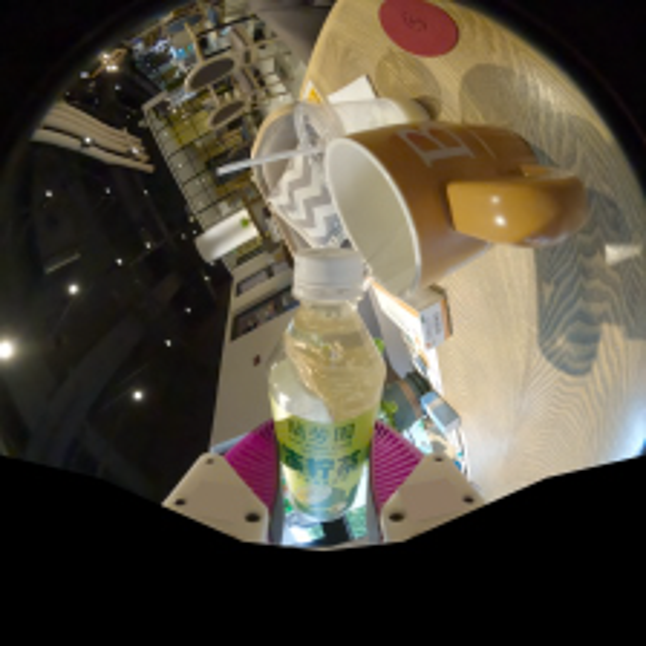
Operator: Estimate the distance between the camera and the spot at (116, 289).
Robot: 8.6 feet.
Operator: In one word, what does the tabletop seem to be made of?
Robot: Wood
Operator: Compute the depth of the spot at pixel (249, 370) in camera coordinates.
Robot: 9.6 feet.
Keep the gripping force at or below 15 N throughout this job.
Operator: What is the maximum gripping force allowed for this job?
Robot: 15 N
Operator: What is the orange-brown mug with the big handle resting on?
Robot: The mug is on the table.
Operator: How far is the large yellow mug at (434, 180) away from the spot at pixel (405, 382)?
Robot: 2.0 feet.
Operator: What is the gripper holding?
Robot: A clear bottle with a white cap
